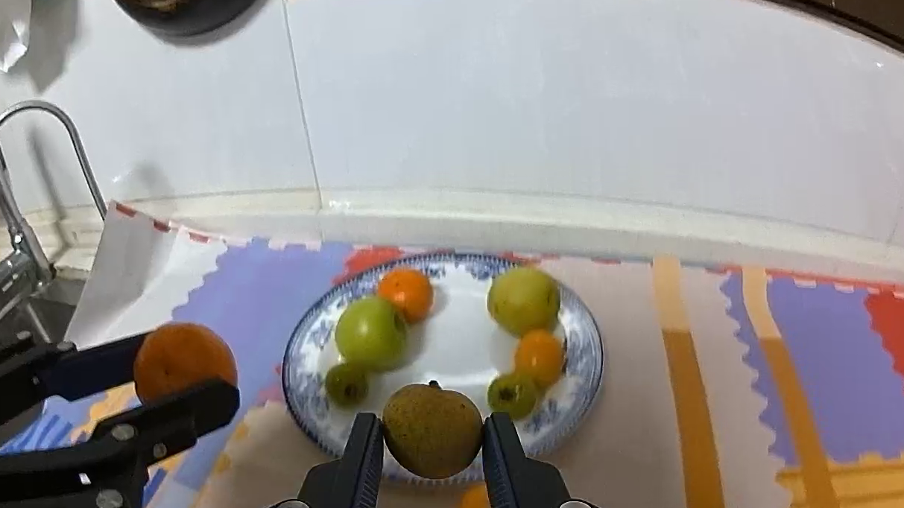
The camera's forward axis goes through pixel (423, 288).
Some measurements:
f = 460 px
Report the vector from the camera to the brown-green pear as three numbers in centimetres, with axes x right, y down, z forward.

[0.0, 3.2, 11.0]

